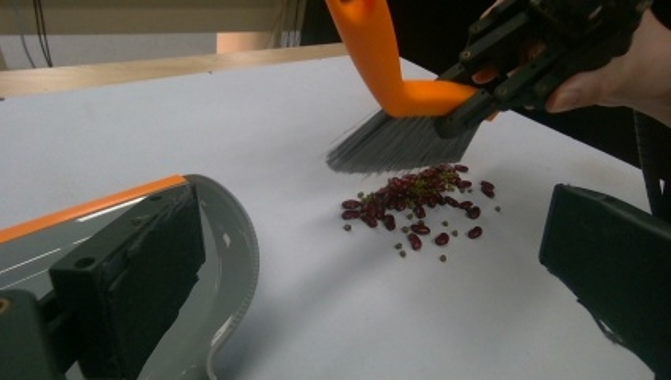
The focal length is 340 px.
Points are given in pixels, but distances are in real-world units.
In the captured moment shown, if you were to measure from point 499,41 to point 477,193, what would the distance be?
15.6 centimetres

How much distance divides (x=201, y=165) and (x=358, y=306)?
0.171 meters

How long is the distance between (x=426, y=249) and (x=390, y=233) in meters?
0.030

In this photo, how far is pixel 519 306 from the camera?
240mm

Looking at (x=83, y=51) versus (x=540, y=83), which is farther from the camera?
(x=83, y=51)

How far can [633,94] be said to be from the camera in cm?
24.0

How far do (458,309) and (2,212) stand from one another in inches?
11.39

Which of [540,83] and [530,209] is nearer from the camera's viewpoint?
[540,83]

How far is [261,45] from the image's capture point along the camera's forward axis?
174.1 cm

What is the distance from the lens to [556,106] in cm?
21.4

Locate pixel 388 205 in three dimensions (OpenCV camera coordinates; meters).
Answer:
(0.046, 0.013, 0.296)

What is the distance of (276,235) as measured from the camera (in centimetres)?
24.2

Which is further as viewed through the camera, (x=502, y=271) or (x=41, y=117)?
(x=41, y=117)

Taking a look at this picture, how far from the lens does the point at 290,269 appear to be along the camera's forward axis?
221mm

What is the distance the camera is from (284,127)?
363 mm

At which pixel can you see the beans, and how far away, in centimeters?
(420, 203), 30.9 centimeters

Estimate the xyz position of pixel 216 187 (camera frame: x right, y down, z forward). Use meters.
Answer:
(-0.081, -0.002, 0.232)

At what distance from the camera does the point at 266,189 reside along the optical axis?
278mm
